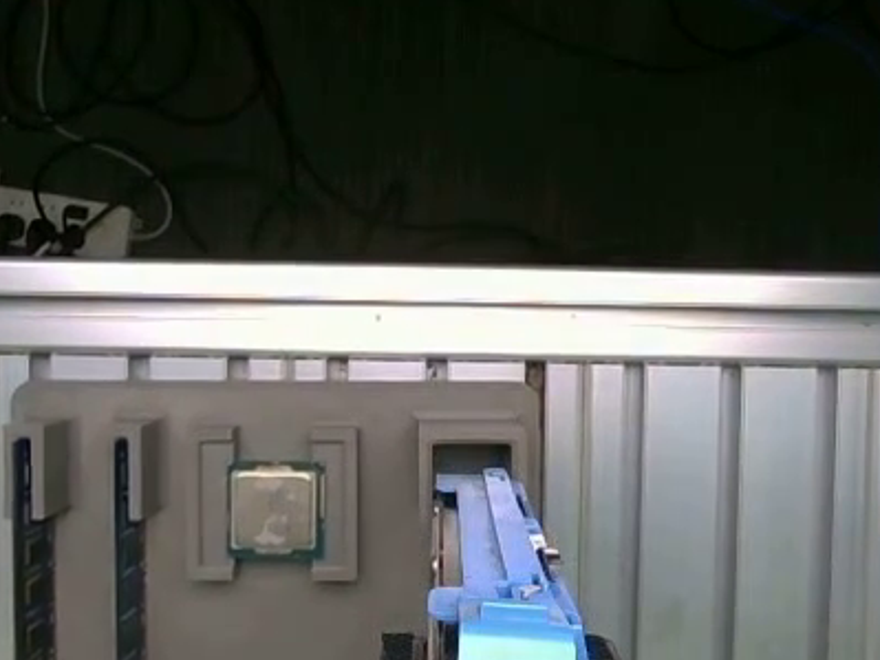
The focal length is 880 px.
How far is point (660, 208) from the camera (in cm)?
118.5
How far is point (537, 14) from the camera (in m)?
1.172
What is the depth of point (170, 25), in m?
1.169
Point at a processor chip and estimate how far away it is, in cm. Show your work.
Pixel: (274, 499)
Edges: (275, 464), (275, 557)
Apparent span = 557 - 464 = 93 px
True span ≈ 3.5 cm
Distance from the camera = focal length * true span / apparent span = 880 * 3.5 / 93 = 33.1 cm
